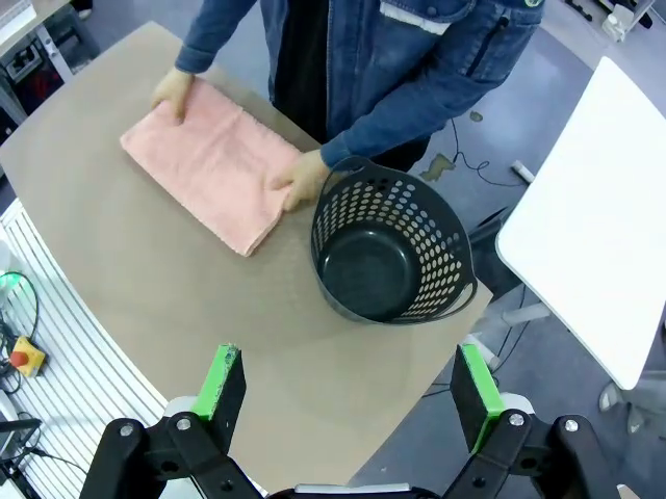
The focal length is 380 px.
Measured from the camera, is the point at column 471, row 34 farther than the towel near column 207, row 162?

No

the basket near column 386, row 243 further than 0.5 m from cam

Yes

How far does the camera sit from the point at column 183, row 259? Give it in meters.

Approximately 0.703 m

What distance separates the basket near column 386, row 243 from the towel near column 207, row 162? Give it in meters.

Approximately 0.406 m

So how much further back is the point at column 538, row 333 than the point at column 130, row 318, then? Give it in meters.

Approximately 1.074 m

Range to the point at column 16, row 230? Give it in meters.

Approximately 0.802 m

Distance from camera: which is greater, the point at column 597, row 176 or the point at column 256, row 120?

The point at column 597, row 176

